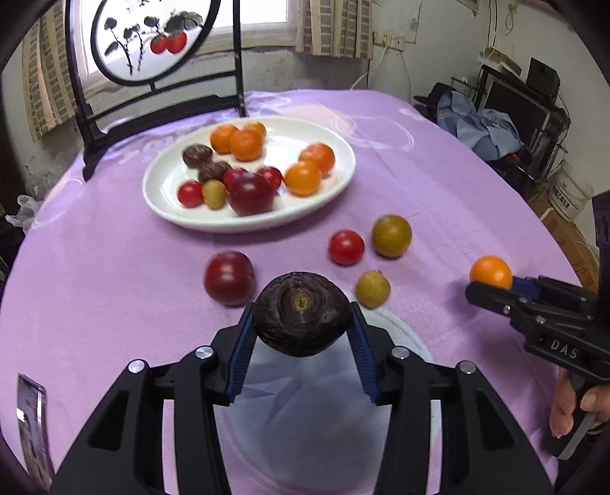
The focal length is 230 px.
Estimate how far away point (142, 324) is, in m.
0.155
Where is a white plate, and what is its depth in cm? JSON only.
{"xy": [286, 138], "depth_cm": 33.0}
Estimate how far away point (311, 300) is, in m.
0.107
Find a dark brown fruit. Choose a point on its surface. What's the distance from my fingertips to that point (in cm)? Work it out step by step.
Where the fingertips would meet: at (300, 311), depth: about 13.1 cm
Dark brown fruit: at (301, 312), depth: about 10.3 cm
Forward = object depth - fingertip depth = 10.3 - 13.1 = -2.8 cm
Right of the fingertips: about 0.0 cm
Down from the fingertips: about -0.7 cm
Straight-line distance = sqrt(forward^2 + right^2 + down^2) = sqrt((-2.8)^2 + 0.0^2 + (-0.7)^2) = 2.9 cm
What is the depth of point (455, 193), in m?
0.274
